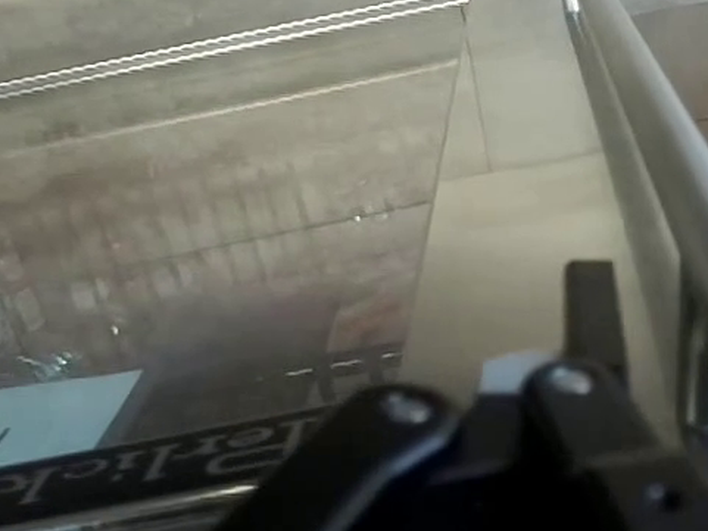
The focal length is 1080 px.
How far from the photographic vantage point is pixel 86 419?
314 mm

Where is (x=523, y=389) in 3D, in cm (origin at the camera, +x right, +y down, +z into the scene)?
(2.0, 1.5, 12.7)

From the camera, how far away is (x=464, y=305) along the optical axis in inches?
9.76

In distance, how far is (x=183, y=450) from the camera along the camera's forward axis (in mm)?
227

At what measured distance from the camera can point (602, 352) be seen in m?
0.14

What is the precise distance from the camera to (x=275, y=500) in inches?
4.34

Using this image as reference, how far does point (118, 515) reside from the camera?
211mm

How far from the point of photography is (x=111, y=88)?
0.76 meters

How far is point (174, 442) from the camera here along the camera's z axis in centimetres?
23.0

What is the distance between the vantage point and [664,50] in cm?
65.5
